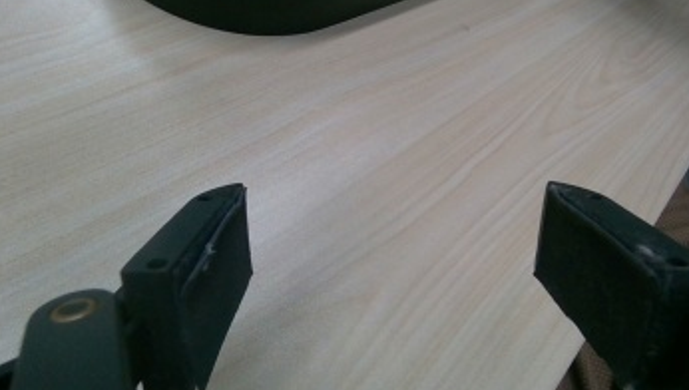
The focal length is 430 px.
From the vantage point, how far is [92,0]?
18.6 centimetres

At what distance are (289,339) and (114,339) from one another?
0.087 meters

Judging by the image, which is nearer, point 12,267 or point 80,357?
point 80,357

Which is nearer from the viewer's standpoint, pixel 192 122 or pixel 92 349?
pixel 92 349

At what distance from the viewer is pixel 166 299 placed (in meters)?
0.066

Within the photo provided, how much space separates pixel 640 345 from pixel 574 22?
0.299 m

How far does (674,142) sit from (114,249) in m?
0.308

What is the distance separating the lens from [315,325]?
146 mm

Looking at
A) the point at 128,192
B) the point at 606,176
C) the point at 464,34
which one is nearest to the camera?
the point at 128,192

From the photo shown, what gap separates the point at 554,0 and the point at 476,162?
0.621 ft

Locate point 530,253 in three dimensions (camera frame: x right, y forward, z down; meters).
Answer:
(0.081, 0.186, 0.025)

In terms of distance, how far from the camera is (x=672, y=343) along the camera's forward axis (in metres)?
0.068

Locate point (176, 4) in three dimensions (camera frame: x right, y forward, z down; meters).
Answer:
(-0.075, 0.190, -0.085)

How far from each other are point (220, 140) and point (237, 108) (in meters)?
0.018

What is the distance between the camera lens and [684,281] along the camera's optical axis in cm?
6.5

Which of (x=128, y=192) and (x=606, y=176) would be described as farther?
(x=606, y=176)

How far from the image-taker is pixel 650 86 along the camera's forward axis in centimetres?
28.7

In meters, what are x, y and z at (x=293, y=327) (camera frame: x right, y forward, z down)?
(-0.017, 0.143, 0.043)

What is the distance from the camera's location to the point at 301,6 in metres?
0.199

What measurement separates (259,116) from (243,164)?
0.025 metres

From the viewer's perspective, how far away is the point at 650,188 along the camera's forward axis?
0.232 meters

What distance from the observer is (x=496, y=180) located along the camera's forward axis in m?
0.203

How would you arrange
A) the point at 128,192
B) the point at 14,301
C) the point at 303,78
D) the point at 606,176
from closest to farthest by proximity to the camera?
the point at 14,301 → the point at 128,192 → the point at 303,78 → the point at 606,176
